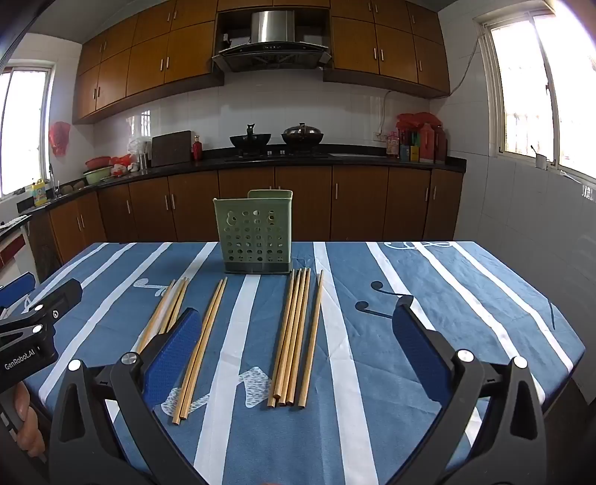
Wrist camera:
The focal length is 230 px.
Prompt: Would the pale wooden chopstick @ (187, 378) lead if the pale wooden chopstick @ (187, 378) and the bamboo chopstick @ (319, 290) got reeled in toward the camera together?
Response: yes

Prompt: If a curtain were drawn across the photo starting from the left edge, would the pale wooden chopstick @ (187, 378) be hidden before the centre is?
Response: yes

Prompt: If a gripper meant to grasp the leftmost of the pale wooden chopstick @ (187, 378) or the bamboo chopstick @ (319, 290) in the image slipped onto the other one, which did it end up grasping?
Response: the bamboo chopstick

